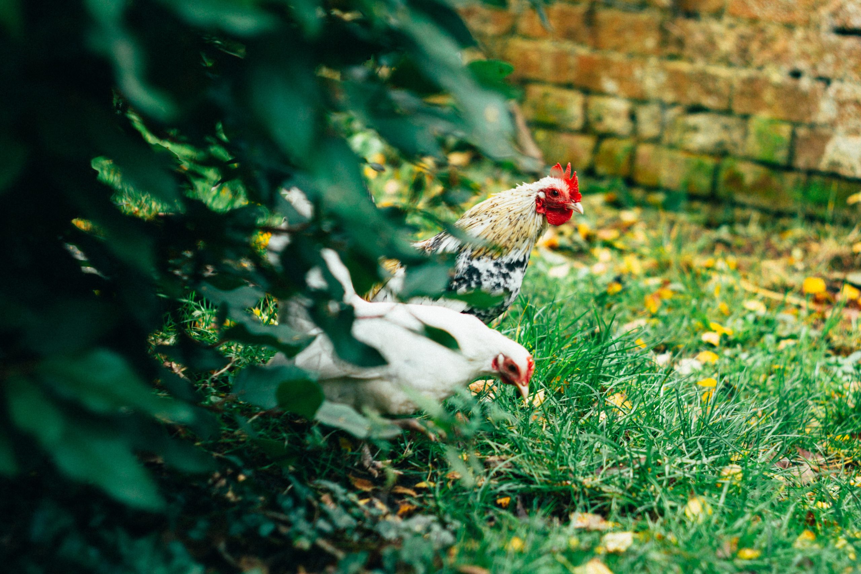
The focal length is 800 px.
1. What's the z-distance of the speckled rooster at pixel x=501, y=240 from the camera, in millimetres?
1106 mm
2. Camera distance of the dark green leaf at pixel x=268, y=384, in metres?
0.762 m
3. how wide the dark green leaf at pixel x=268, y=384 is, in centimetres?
4.0 cm
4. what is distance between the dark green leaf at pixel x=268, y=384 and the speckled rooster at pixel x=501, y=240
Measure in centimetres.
45.4 cm
